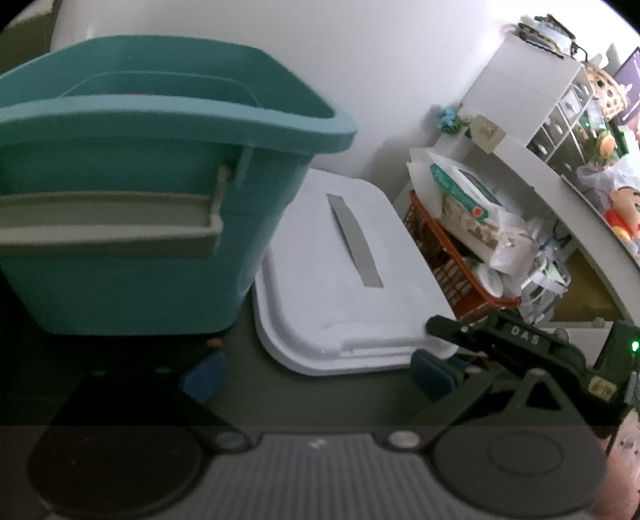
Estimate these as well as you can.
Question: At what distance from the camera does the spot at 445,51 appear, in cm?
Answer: 32.4 centimetres

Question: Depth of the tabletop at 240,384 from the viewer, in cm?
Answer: 18.0 centimetres

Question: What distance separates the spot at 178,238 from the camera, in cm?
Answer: 6.6 centimetres

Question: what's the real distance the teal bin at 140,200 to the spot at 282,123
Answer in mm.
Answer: 52 millimetres

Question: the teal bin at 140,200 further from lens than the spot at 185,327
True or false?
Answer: false

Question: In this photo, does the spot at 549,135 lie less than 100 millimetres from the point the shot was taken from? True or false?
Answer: false

